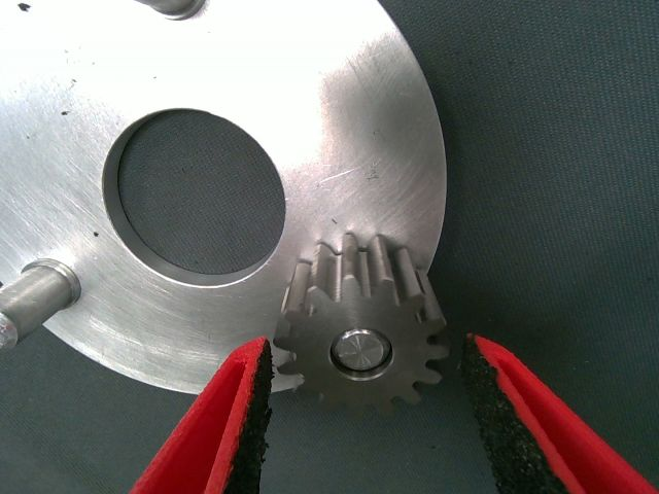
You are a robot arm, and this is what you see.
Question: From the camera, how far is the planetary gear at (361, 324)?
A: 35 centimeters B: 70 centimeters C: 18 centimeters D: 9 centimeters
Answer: D

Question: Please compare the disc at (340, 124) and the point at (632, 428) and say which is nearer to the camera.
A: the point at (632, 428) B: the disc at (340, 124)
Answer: B

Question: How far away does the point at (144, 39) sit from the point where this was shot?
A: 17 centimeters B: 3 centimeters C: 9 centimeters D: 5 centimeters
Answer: C

